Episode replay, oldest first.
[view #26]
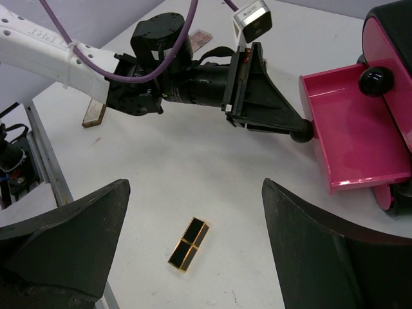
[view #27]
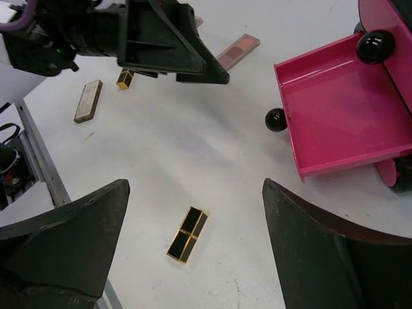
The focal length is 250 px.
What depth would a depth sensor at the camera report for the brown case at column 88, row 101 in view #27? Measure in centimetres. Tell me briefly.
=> It's about 63.4 centimetres away.
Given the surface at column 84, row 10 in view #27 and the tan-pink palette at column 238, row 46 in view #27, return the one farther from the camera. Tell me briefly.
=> I think the tan-pink palette at column 238, row 46 in view #27.
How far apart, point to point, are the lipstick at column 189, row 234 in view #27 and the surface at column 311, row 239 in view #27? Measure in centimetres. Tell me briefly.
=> 28.1 centimetres
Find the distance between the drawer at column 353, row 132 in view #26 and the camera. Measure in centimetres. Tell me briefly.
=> I'd estimate 31.7 centimetres.
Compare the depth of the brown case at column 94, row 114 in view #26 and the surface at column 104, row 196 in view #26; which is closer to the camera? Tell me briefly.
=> the surface at column 104, row 196 in view #26
